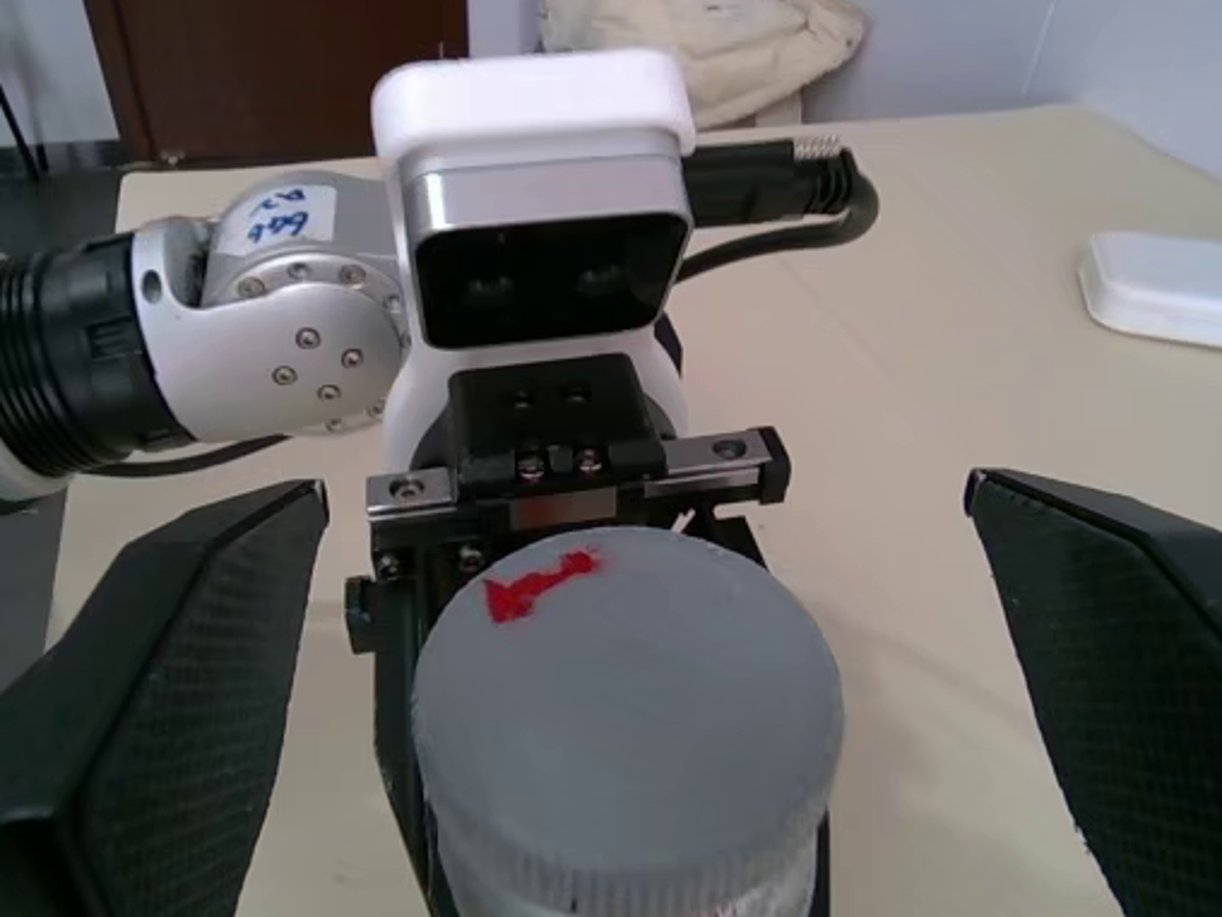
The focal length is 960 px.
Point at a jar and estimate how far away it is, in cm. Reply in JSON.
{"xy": [629, 908], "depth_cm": 8.9}
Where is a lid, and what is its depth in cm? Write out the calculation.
Position in the image: (629, 728)
Endpoints: (414, 724), (843, 724)
Apparent size = 843 − 414 = 429 px
Actual size ≈ 4.5 cm
Depth = focal length × actual size ÷ apparent size = 960 × 4.5 ÷ 429 = 10.1 cm
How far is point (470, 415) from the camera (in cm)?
16.6
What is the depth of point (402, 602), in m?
0.170
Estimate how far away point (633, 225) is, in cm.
14.0
